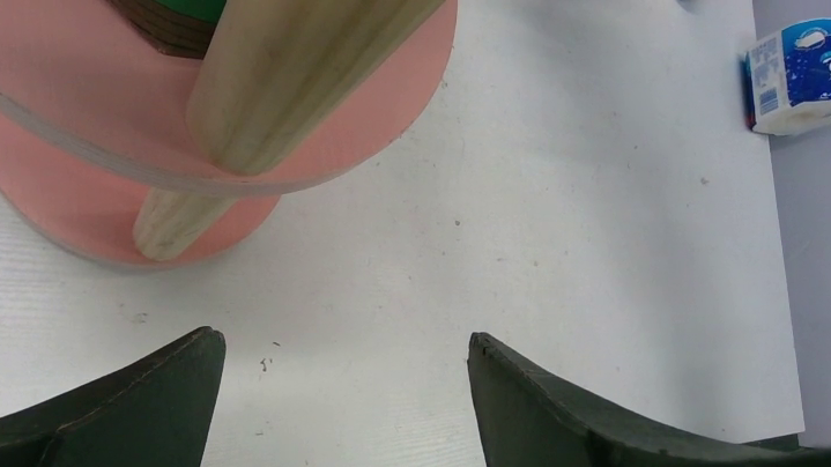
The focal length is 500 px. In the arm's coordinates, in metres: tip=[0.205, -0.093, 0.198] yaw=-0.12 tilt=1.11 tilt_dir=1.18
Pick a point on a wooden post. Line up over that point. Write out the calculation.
Wooden post: at (296, 49)
Where the gripper would land: (209, 350)
Offset right in the image ≈ -0.041 m (measured in the arm's xy plane; from this camera angle, the point appears right of the landing spot)
Offset up in the image ≈ 0.044 m
Image right, in the arm's axes = (cos(yaw), sin(yaw)) = (cos(-0.12), sin(-0.12)) = (0.993, -0.120)
Image up, in the arm's axes = (-sin(yaw), cos(yaw)) = (0.120, 0.993)
Move = offset right * image right + offset up * image up = -0.041 * (0.993, -0.120) + 0.044 * (0.120, 0.993) = (-0.035, 0.049) m
New position = tip + move = (0.205, -0.093) + (-0.035, 0.049) = (0.170, -0.044) m
Length of the move = sqrt((-0.035)^2 + 0.049^2) = 0.060 m
Lined up before the move (within 0.02 m)? 0.060 >= 0.02, so no
